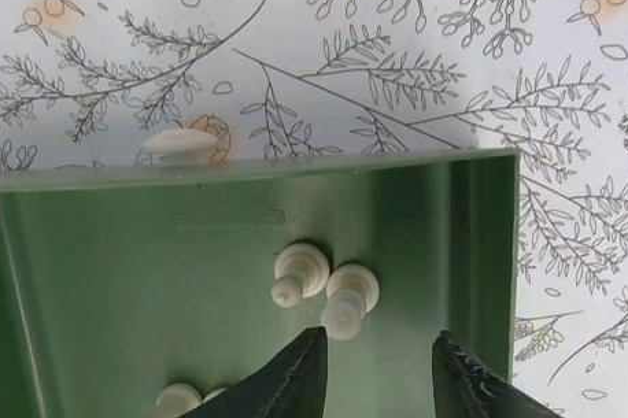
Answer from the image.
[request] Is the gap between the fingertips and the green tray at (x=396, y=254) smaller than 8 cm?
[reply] yes
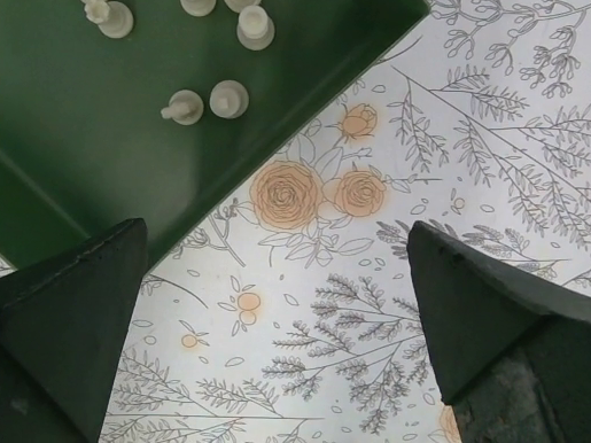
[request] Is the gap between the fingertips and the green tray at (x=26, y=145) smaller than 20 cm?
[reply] yes
